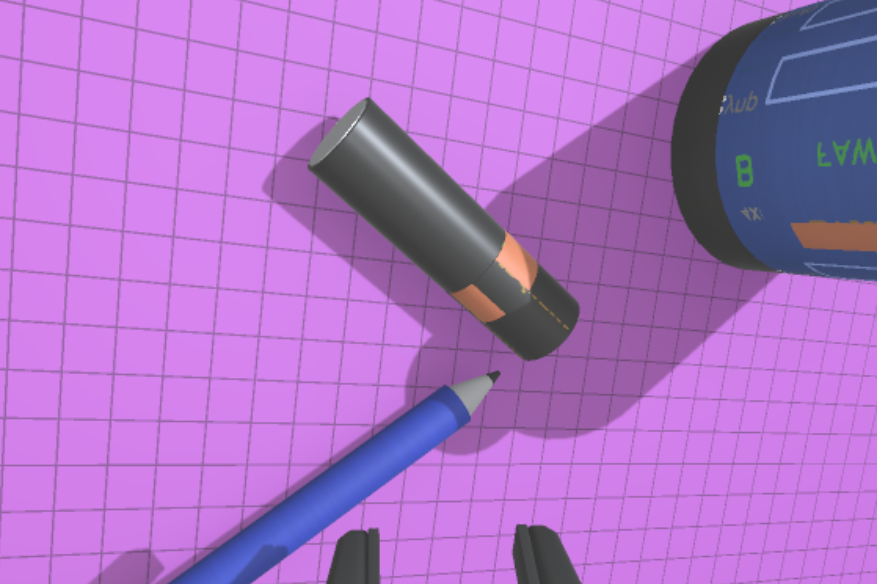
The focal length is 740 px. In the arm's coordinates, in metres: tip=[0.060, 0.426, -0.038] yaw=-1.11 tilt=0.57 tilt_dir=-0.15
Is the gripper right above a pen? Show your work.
Pen: at (261, 545)
Spot straight below the gripper: (343, 443)
Error right in the picture ≈ -0.021 m
Error up in the picture ≈ -0.016 m
Picture right, in the arm's axes = (cos(yaw), sin(yaw)) = (cos(-1.11), sin(-1.11)) = (0.445, -0.896)
Picture up, in the arm's axes = (-sin(yaw), cos(yaw)) = (0.896, 0.445)
Move = error right × picture right + error up × picture up = -0.021 × (0.445, -0.896) + (-0.016) × (0.896, 0.445) = (-0.024, 0.012) m
Goal = tip + move = (0.060, 0.426) + (-0.024, 0.012) = (0.036, 0.438) m
Length of the move = √((-0.024)² + 0.012²) = 0.027 m
Lined up (within 0.02 m)? 0.027 ≥ 0.02, so no
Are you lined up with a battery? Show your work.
Battery: at (443, 231)
Spot straight below the gripper: (343, 443)
Error right in the picture ≈ 0.016 m
Error up in the picture ≈ 0.047 m
Picture right, in the arm's axes = (cos(yaw), sin(yaw)) = (cos(-1.11), sin(-1.11)) = (0.445, -0.896)
Picture up, in the arm's axes = (-sin(yaw), cos(yaw)) = (0.896, 0.445)
Move = error right × picture right + error up × picture up = 0.016 × (0.445, -0.896) + 0.047 × (0.896, 0.445) = (0.049, 0.007) m
Goal = tip + move = (0.060, 0.426) + (0.049, 0.007) = (0.109, 0.433) m
Length of the move = √(0.049² + 0.007²) = 0.049 m
Lined up (within 0.02 m)? 0.049 ≥ 0.02, so no
